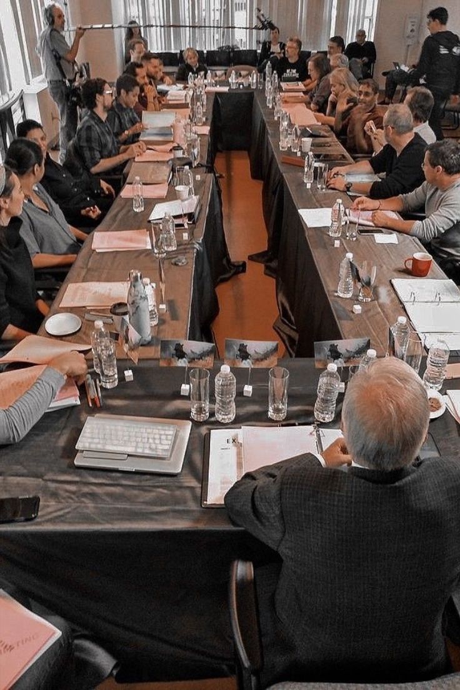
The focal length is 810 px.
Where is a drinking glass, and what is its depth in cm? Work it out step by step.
Location: (278, 393)
Edge pixels: (277, 420), (279, 366)
Size in pixels = √((279 - 277)² + (420 - 366)²) = 54 px
Actual size ≈ 17.1 cm
Distance = focal length · actual size / size in pixels = 810 · 17.1 / 54 = 256.5 cm
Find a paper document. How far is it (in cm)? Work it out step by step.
Location: (255, 452)
Edge pixels: (204, 477), (338, 429)
Size in pixels = √((338 - 204)² + (477 - 429)²) = 142 px
Actual size ≈ 42.3 cm
Distance = focal length · actual size / size in pixels = 810 · 42.3 / 142 = 241.3 cm
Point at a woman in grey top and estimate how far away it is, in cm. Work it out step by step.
Location: (41, 210)
Edge pixels: (17, 139), (59, 264)
Size in pixels = √((59 - 17)² + (264 - 139)²) = 132 px
Actual size ≈ 60.6 cm
Distance = focal length · actual size / size in pixels = 810 · 60.6 / 132 = 371.9 cm
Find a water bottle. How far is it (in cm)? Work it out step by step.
Location: (139, 307)
Edge pixels: (133, 270), (144, 344)
Size in pixels = √((144 - 133)² + (344 - 270)²) = 75 px
Actual size ≈ 26.1 cm
Distance = focal length · actual size / size in pixels = 810 · 26.1 / 75 = 281.9 cm
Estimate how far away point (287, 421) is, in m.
2.51
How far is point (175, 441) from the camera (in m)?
2.43
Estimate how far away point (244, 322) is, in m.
4.55
